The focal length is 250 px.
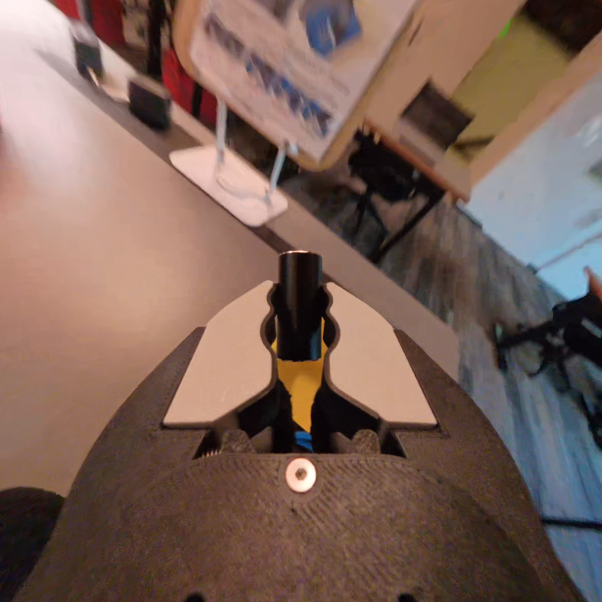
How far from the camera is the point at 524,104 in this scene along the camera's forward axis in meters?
4.428

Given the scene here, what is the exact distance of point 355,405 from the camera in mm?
67

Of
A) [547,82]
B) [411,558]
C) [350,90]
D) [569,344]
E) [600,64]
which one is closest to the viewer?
[411,558]

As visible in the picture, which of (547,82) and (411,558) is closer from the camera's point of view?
(411,558)

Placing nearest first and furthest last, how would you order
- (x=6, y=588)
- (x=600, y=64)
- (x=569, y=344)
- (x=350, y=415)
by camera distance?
(x=350, y=415) → (x=6, y=588) → (x=569, y=344) → (x=600, y=64)

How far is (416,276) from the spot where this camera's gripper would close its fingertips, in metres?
2.312

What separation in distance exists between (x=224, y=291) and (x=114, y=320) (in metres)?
0.146

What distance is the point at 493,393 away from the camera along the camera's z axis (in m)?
1.776

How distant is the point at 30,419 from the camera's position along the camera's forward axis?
23.0 cm

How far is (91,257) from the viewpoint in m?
0.334

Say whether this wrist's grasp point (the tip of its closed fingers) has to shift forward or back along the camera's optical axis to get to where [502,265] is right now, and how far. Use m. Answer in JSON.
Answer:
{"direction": "forward", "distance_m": 3.340}

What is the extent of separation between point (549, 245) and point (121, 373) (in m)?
5.246

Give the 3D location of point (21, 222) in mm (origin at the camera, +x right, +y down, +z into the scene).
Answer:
(-353, -99, 319)

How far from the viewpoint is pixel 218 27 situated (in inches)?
15.37

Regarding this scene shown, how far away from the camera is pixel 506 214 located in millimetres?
3754

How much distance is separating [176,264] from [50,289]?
0.469ft

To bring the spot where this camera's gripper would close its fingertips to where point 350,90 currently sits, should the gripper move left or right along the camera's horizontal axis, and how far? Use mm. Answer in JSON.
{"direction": "right", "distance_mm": 73}

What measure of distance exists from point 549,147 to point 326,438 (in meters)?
4.721

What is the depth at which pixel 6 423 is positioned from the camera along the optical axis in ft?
0.730

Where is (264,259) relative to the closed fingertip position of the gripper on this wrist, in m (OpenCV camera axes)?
(-0.069, -0.070, 0.334)

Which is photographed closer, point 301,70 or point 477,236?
point 301,70

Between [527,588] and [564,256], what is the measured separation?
5.363 meters

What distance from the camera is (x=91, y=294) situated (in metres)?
0.310

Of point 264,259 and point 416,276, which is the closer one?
point 264,259

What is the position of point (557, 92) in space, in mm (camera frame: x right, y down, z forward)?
(3409, -2771, 3359)

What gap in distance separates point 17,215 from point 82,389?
0.819 ft

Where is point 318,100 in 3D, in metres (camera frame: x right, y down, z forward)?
(0.027, -0.309, 0.389)
